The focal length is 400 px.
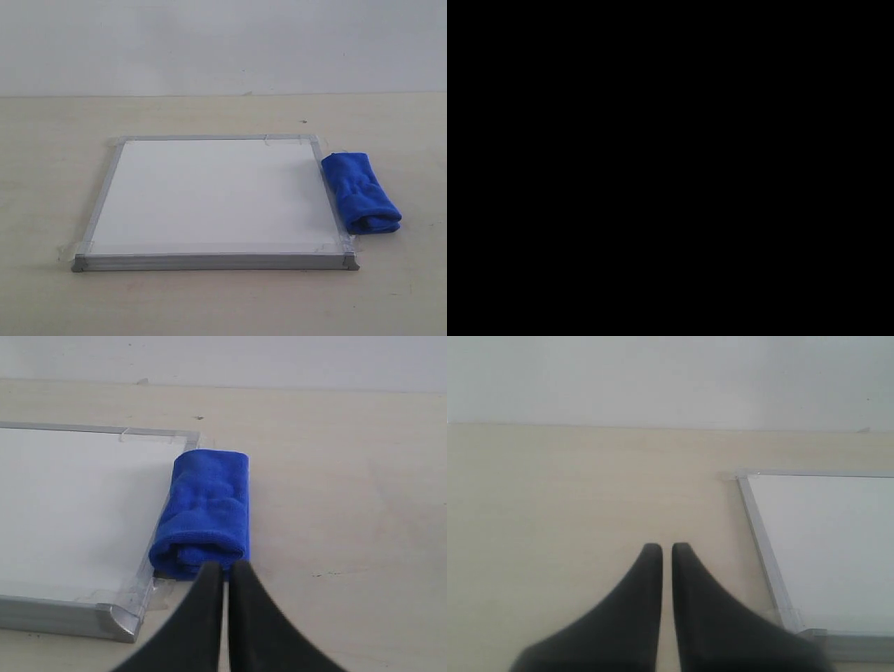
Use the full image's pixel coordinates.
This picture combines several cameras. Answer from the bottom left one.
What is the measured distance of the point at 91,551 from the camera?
0.37 meters

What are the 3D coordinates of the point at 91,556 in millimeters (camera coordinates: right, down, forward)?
(-116, 46, 360)

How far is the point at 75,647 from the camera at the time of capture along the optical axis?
0.30m

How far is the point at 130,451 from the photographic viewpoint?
0.50 m

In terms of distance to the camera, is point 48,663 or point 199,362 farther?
point 199,362

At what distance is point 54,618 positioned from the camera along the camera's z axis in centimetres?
29.7

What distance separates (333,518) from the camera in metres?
0.40

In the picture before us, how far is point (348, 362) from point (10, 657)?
56.4 centimetres

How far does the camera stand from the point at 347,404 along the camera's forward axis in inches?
23.43

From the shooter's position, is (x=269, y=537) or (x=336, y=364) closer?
(x=269, y=537)

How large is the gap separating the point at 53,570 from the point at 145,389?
394 millimetres

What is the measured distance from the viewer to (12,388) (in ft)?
2.19

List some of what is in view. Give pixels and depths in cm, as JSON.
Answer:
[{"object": "blue cloth", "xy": [207, 515], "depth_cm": 35.6}]

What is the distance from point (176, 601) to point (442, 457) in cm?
36.0

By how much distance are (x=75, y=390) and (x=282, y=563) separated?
1.604ft

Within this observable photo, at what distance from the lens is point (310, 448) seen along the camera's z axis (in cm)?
50.0

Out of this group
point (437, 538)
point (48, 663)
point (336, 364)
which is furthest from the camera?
point (336, 364)

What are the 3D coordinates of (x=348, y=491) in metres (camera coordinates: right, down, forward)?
(0.134, -0.013, 0.428)
